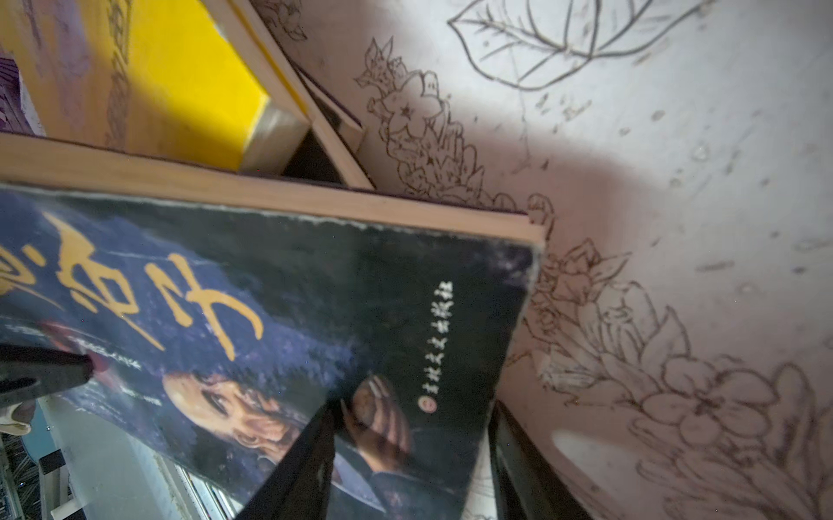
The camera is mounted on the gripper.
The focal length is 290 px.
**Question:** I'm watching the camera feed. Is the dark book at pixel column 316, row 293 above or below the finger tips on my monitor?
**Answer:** The dark book at pixel column 316, row 293 appears above the finger tips in the photo.

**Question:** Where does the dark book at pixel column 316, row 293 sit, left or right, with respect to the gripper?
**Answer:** That's left.

